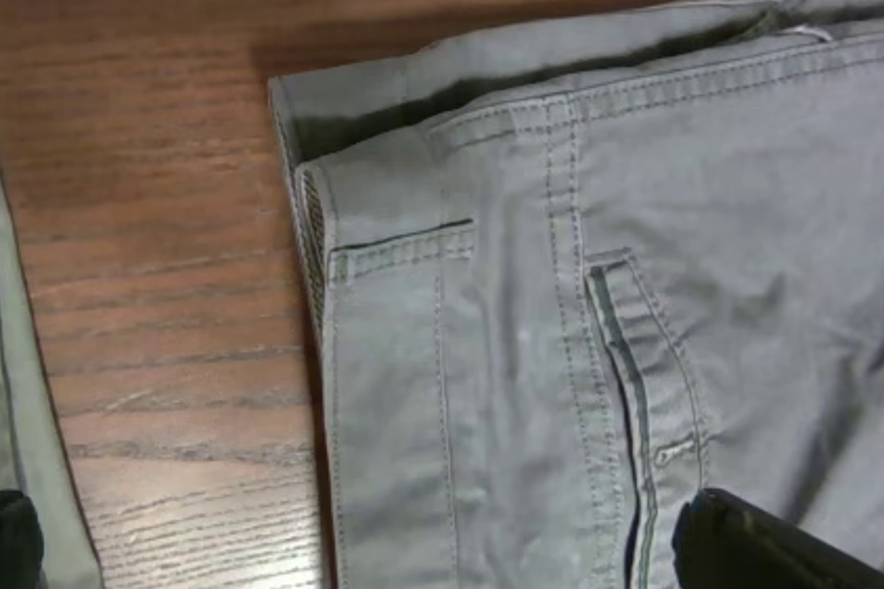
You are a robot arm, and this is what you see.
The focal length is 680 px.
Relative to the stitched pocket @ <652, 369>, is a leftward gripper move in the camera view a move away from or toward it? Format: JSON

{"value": "away from"}

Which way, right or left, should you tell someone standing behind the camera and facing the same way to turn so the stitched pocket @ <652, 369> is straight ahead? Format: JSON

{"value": "right"}

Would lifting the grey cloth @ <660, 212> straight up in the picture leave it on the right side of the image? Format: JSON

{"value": "yes"}

